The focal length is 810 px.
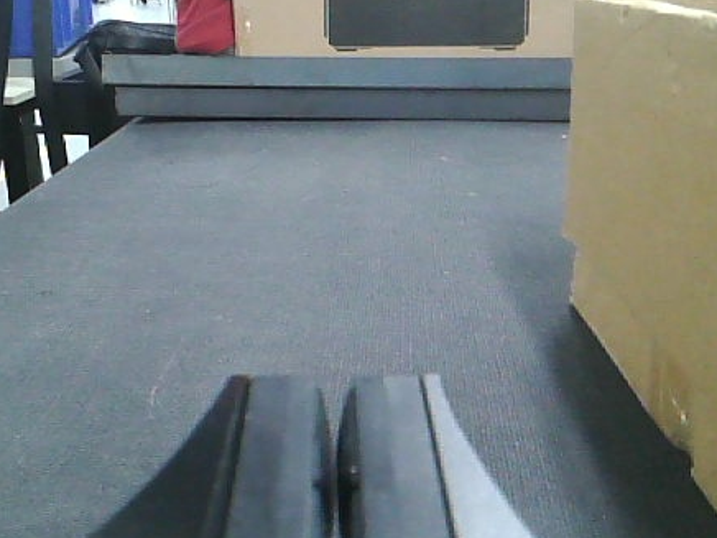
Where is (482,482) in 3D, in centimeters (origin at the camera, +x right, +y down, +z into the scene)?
(1.3, 2.2, 8.6)

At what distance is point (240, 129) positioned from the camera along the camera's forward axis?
36.33 inches

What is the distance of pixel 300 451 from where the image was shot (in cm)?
8.8

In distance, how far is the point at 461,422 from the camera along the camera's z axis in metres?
0.40

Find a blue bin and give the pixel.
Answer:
[64,4]

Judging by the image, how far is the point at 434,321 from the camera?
498mm

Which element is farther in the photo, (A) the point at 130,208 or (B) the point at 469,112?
(B) the point at 469,112

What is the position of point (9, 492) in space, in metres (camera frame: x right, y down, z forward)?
(-0.149, 0.095, 0.351)

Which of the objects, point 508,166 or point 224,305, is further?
point 508,166

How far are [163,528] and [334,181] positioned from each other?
2.250 feet

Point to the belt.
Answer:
(226, 264)

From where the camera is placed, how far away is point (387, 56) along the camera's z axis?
92.6cm

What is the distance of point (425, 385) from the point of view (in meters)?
0.10

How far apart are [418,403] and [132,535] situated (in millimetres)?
36

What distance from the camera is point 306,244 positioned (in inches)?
24.09

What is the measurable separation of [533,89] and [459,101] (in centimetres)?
8.5

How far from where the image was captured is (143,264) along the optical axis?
577 mm

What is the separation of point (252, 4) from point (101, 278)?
18.80 inches

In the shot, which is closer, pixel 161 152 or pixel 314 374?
pixel 314 374
